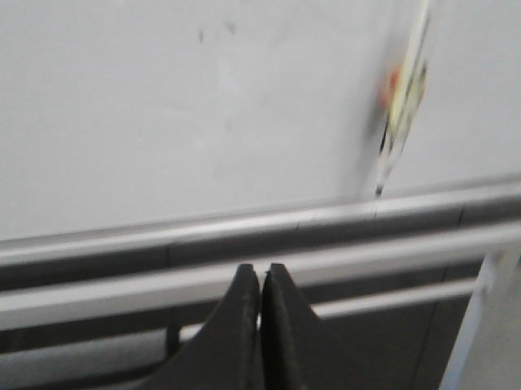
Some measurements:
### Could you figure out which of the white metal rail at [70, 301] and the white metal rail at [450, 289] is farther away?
the white metal rail at [450, 289]

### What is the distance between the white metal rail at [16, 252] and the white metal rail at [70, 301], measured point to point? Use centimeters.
It comes to 5.3cm.

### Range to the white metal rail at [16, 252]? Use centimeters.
Depth: 26.6cm.

